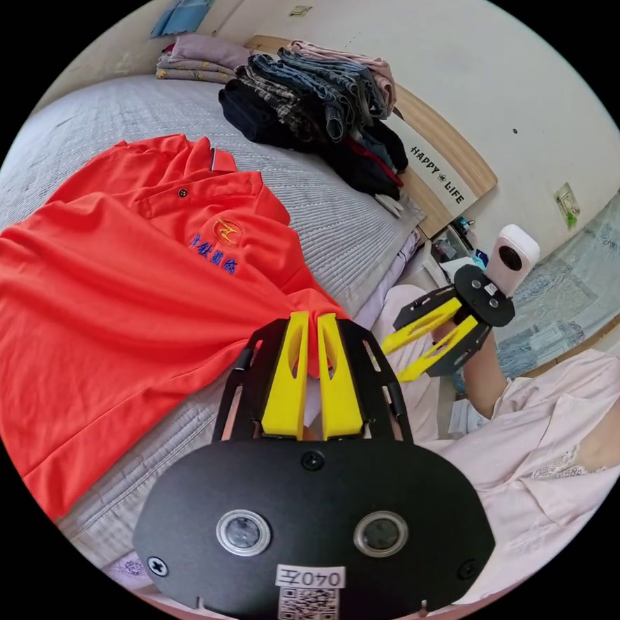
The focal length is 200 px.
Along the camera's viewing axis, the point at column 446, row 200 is 836 mm out.
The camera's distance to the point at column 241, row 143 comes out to 442 mm.
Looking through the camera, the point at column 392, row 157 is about 658 mm away.
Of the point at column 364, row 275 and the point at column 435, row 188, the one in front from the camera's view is the point at column 364, row 275.
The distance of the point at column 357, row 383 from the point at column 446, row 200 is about 1238 mm.
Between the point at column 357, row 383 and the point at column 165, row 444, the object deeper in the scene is the point at column 165, row 444.
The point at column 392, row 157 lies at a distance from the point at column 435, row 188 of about 381 mm.
